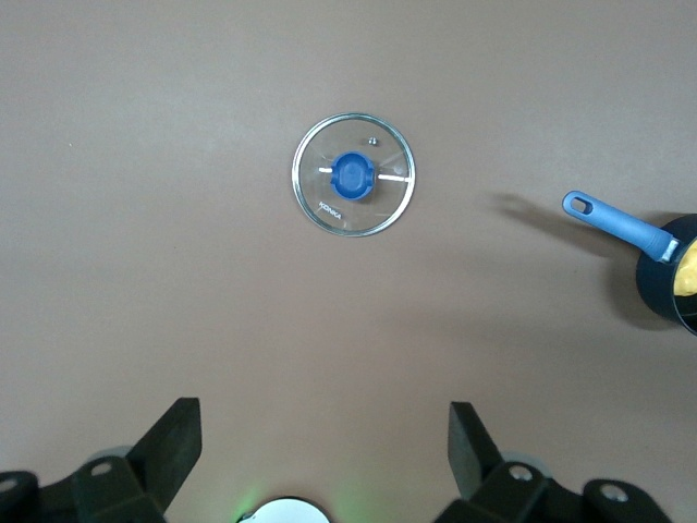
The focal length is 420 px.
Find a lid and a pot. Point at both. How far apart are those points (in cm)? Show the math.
Lid: at (354, 190), depth ≈ 54.5 cm
Pot: at (659, 294), depth ≈ 56.2 cm
Difference in the image plane ≈ 43.2 cm
Depth difference = 56.2 - 54.5 = 1.7 cm
Total distance = √(difference in the image plane² + depth difference²) = √(43.2² + 1.7²) = 43.2 cm
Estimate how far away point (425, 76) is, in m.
0.574
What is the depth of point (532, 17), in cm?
55.7
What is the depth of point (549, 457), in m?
0.671
